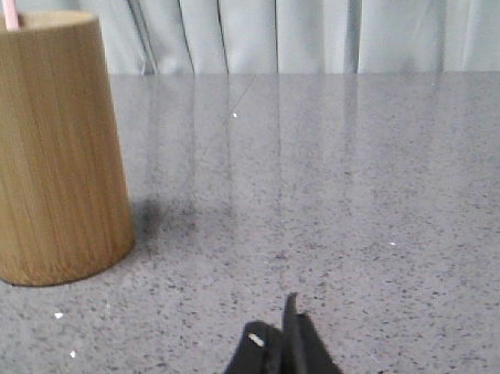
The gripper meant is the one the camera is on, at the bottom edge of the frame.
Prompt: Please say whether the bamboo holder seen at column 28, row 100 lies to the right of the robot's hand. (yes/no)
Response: no

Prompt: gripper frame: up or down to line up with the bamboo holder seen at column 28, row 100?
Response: up

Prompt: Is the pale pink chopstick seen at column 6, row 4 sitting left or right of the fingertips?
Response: left

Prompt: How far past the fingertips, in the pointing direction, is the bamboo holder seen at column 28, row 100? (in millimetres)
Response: approximately 157 millimetres

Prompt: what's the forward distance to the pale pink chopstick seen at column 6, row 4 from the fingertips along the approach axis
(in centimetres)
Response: approximately 21.6 centimetres

